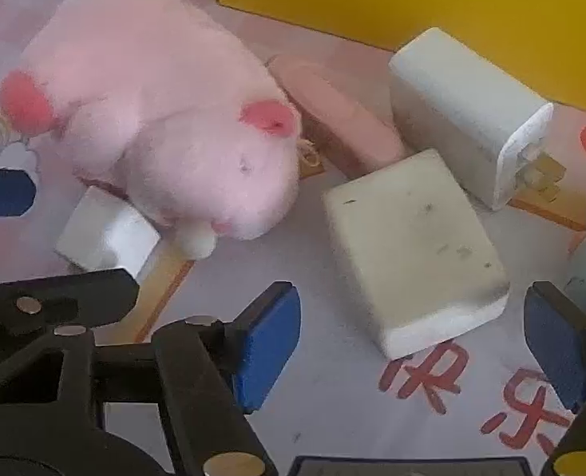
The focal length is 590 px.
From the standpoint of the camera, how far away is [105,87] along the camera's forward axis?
6.88 inches

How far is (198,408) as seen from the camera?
76 mm

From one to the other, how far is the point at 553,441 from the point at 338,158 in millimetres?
120

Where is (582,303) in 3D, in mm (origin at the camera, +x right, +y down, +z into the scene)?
(80, 20, 152)

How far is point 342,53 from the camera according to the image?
0.25 m

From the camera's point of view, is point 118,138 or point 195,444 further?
point 118,138

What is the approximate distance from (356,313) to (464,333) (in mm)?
36

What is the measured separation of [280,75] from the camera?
0.22 metres

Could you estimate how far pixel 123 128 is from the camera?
0.582ft

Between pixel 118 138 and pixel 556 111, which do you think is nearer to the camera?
pixel 118 138

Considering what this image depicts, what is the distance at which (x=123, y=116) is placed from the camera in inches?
6.95

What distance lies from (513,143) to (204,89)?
96 mm

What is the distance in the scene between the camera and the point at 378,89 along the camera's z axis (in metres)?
0.23

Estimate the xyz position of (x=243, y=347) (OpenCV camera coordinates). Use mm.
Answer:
(-10, 20, 110)

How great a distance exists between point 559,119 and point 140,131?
15.3 cm

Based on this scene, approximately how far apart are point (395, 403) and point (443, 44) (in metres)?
0.12

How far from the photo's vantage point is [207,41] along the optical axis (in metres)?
0.18

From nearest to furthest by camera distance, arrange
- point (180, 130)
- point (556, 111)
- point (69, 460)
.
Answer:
point (69, 460)
point (180, 130)
point (556, 111)

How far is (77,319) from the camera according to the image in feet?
0.53

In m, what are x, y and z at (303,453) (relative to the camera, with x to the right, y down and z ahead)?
(0.001, 0.067, 0.178)

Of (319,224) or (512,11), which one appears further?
(319,224)

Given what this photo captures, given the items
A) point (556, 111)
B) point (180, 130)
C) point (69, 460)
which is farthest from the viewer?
point (556, 111)

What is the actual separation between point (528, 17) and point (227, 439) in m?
0.18
